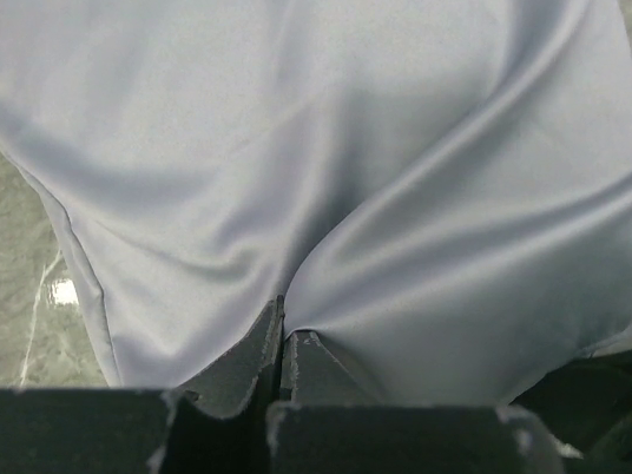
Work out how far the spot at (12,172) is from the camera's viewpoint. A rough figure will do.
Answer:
0.35 m
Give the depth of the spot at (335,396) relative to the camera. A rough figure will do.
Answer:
0.08 m
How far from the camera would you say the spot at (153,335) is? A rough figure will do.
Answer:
0.19 m
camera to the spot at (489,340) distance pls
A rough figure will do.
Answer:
0.16 m
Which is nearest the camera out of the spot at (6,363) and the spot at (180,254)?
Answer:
the spot at (180,254)
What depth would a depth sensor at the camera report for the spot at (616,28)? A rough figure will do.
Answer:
0.16 m
